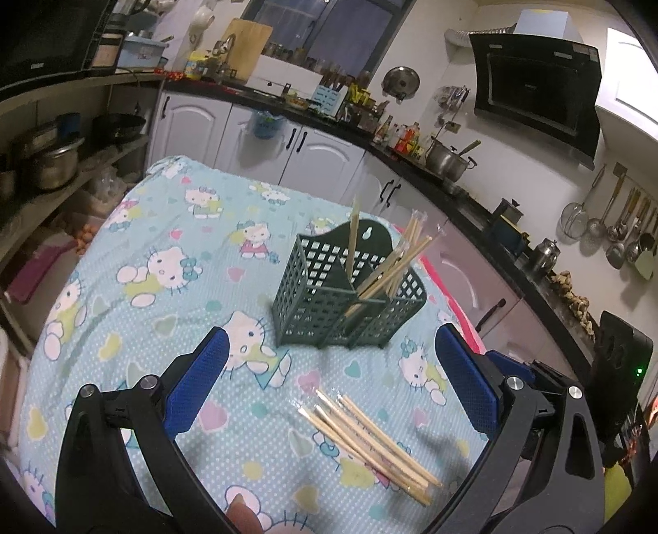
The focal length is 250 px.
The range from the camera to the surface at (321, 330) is 0.304 metres.
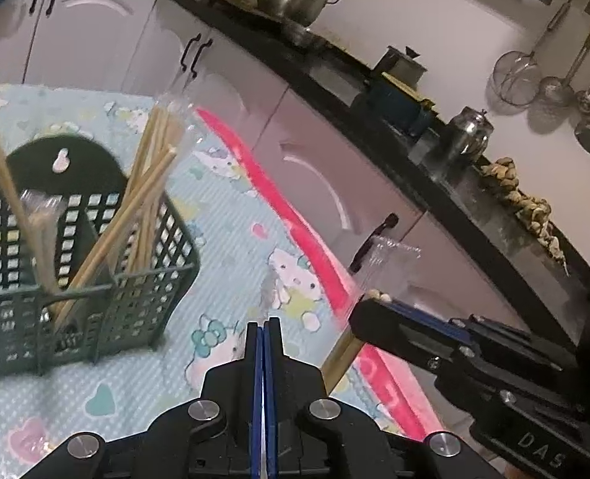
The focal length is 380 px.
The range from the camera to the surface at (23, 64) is 0.980 metres.
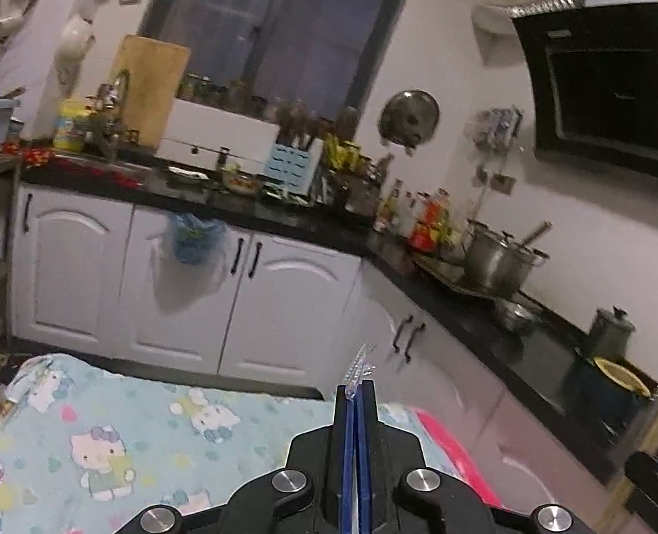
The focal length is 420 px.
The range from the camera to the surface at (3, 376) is 0.841 metres.
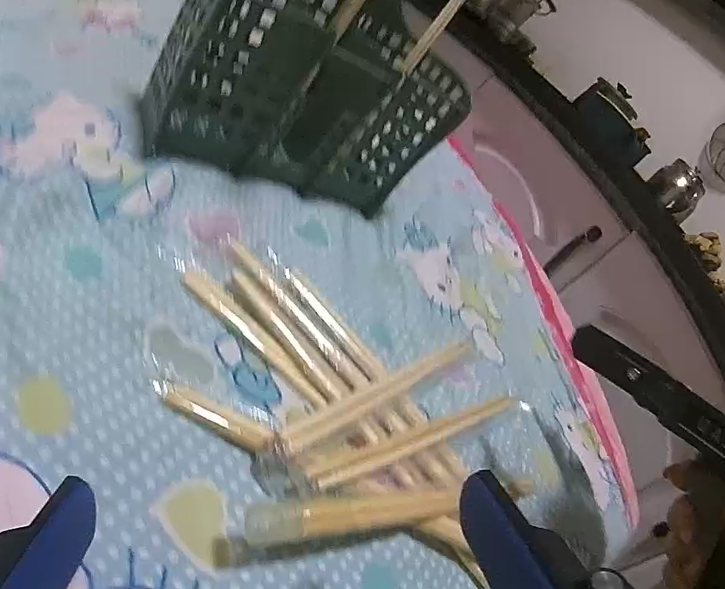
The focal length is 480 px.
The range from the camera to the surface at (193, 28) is 0.208 metres.
